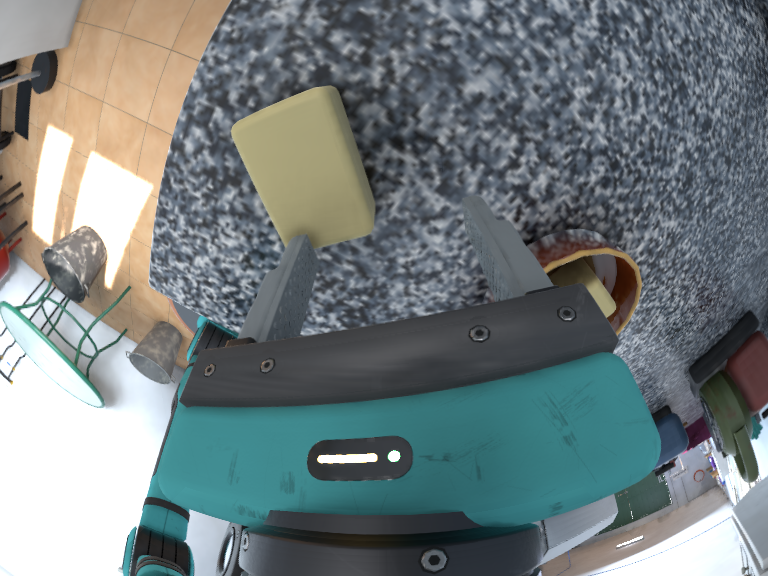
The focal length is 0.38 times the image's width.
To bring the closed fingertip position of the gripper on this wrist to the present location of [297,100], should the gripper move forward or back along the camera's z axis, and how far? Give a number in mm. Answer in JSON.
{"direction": "back", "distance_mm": 38}

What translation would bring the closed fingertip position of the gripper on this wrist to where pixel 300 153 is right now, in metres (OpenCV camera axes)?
(-0.041, -0.035, -0.022)

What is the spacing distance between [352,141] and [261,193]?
0.057 m

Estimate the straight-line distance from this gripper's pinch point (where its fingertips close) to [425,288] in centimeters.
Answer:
9.7

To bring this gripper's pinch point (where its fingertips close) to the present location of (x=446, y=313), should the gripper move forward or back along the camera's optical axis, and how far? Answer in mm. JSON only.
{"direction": "back", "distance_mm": 84}

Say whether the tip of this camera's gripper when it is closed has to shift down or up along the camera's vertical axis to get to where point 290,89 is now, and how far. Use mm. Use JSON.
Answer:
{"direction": "up", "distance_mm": 86}

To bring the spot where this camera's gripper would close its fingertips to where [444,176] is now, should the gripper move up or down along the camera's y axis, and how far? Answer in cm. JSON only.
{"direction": "up", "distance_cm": 4.1}

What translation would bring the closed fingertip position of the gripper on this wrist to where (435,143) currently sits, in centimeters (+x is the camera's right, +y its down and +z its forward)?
(3.0, -5.8, 1.2)

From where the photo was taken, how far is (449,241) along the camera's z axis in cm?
20.7

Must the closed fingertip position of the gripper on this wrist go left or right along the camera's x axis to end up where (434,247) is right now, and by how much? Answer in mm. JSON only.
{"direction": "right", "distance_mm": 36}

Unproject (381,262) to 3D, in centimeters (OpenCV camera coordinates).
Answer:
(-0.2, -1.9, 22.0)

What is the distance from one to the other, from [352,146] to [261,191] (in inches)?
2.12

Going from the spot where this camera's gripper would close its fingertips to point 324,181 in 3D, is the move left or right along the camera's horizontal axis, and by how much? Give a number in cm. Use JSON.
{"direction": "left", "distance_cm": 3.1}

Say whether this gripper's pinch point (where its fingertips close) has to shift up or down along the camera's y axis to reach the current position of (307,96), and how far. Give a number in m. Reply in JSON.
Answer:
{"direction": "up", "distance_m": 0.057}

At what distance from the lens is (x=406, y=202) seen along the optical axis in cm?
18.8

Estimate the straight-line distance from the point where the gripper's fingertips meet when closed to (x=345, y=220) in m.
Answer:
0.023

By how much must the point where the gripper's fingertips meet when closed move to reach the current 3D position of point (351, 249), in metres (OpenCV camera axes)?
(-0.025, 0.002, 0.062)

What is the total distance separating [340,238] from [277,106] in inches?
3.09

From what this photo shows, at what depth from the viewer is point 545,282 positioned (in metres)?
0.081

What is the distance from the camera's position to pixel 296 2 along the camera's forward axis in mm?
102
